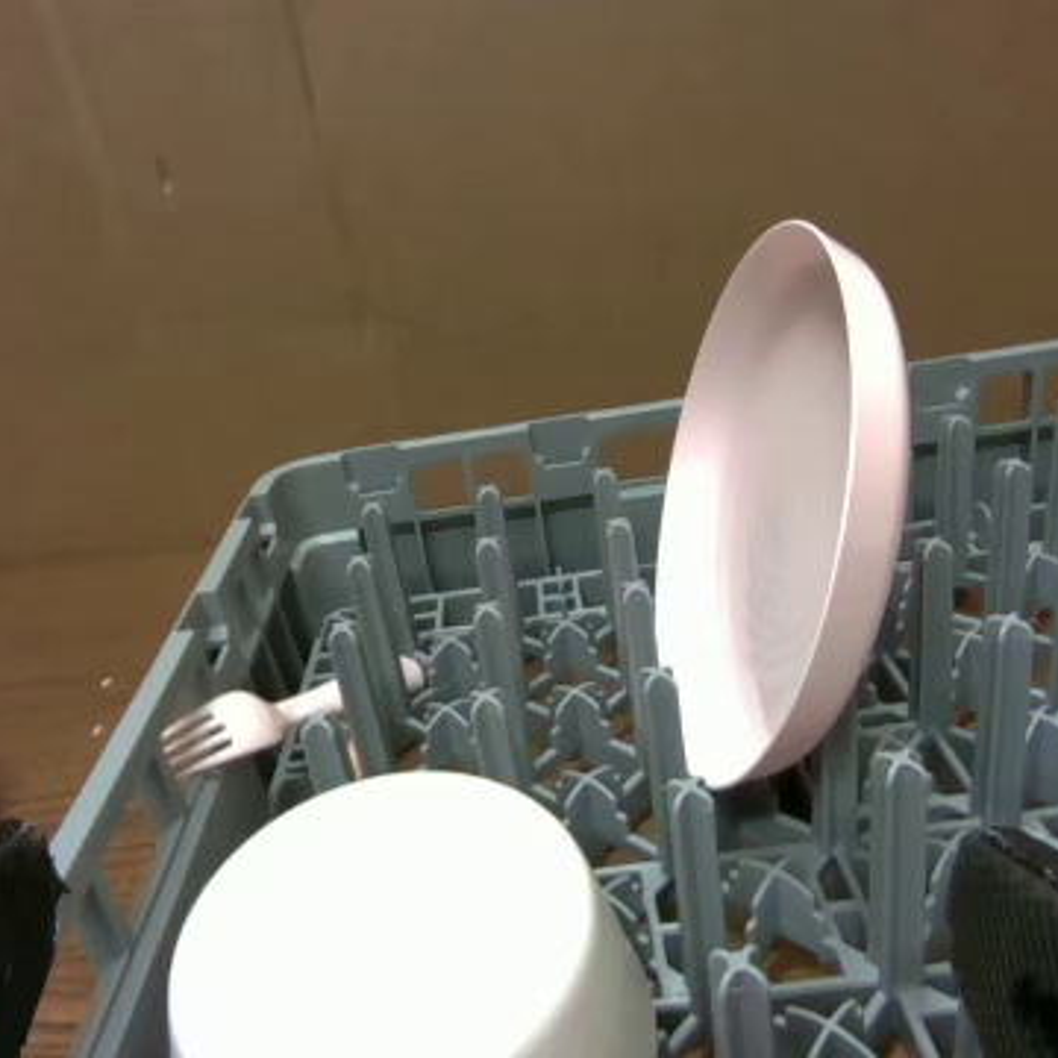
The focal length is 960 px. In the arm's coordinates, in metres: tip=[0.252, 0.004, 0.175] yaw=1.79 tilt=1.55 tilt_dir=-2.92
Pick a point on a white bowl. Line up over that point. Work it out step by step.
White bowl: pixel (786, 486)
Spot straight below the gripper: below the picture
Gap right in the picture: about 0.090 m
Gap up in the picture: about 0.243 m
Picture right, in the arm's axes = (cos(yaw), sin(yaw)) = (cos(1.79), sin(1.79)) = (-0.217, 0.976)
Picture up, in the arm's axes = (-sin(yaw), cos(yaw)) = (-0.976, -0.217)
Move = gap right * picture right + gap up * picture up = 0.090 * (-0.217, 0.976) + 0.243 * (-0.976, -0.217) = (-0.257, 0.035) m
New position = tip + move = (0.252, 0.004) + (-0.257, 0.035) = (-0.005, 0.039) m
Length of the move = sqrt((-0.257)^2 + 0.035^2) = 0.259 m
Lined up before the move (within 0.02 m)? 0.259 >= 0.02, so no
